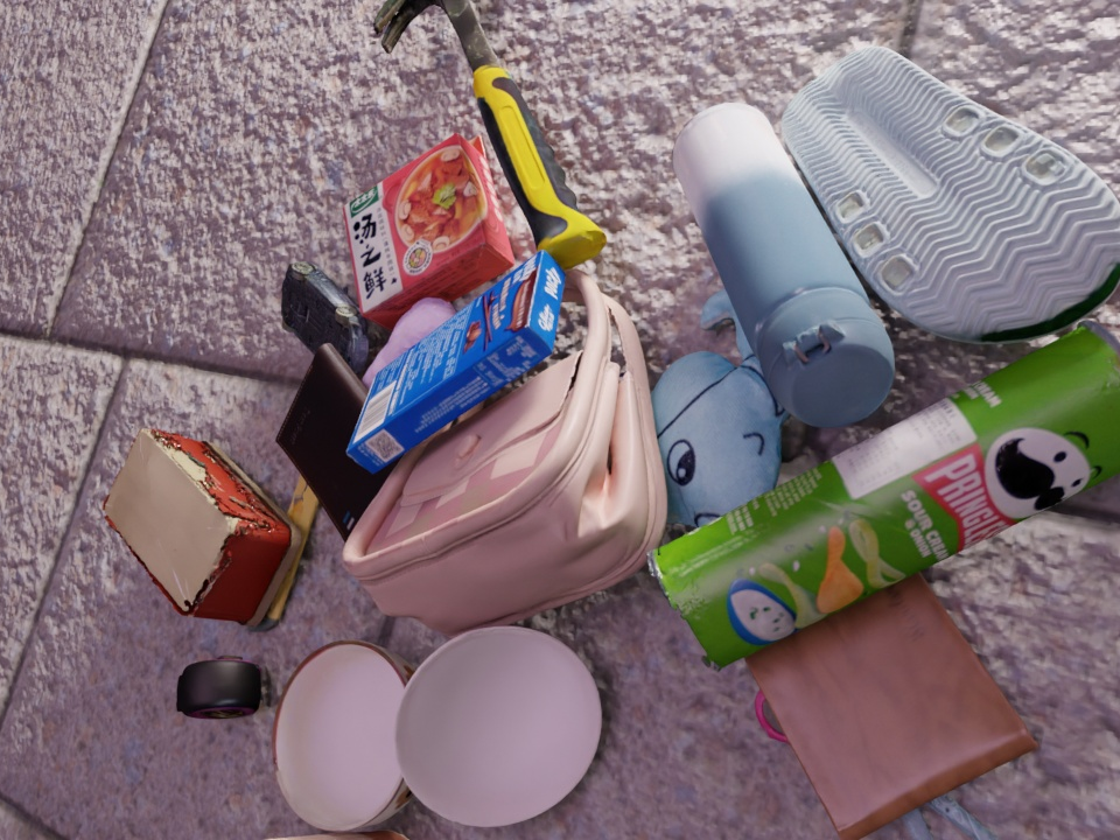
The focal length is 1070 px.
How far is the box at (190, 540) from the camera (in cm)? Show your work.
Edge pixels: (126, 458), (271, 603)
Actual span: about 15.4 cm
Apparent span = sqrt((271 - 126)^2 + (603 - 458)^2) = 205 px
Distance = focal length * actual span / apparent span = 1070 * 15.4 / 205 = 80.4 cm
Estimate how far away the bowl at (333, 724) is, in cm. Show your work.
Edge pixels: (341, 641), (341, 832)
Actual span: about 12.1 cm
Apparent span = 832 - 641 = 191 px
Distance = focal length * actual span / apparent span = 1070 * 12.1 / 191 = 67.8 cm
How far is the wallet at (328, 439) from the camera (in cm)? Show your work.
Edge pixels: (324, 344), (345, 539)
Actual span: about 13.9 cm
Apparent span = sqrt((345 - 324)^2 + (539 - 344)^2) = 196 px
Distance = focal length * actual span / apparent span = 1070 * 13.9 / 196 = 75.9 cm
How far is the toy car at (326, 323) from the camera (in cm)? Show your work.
Edge pixels: (282, 281), (370, 360)
Actual span: about 9.0 cm
Apparent span = sqrt((370 - 282)^2 + (360 - 281)^2) = 118 px
Distance = focal length * actual span / apparent span = 1070 * 9.0 / 118 = 81.6 cm
